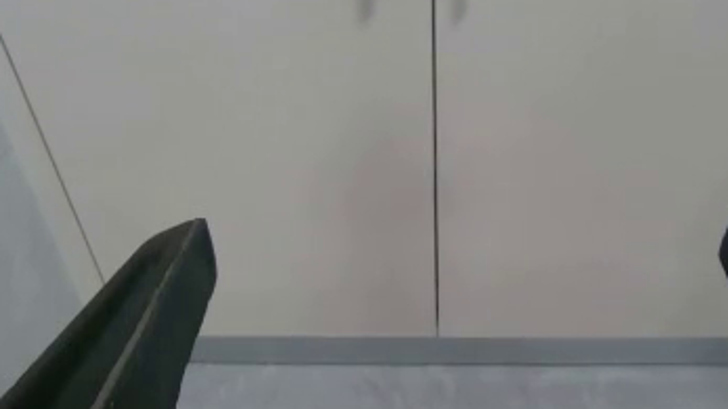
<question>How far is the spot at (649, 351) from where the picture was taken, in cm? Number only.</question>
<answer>95.6</answer>
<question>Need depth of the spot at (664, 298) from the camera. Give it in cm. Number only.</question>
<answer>82.9</answer>
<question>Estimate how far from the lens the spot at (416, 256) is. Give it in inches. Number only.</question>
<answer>32.5</answer>
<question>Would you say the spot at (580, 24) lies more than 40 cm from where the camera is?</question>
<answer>yes</answer>
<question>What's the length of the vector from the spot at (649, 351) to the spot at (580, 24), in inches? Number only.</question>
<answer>21.2</answer>
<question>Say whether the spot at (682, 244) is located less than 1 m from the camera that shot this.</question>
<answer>yes</answer>
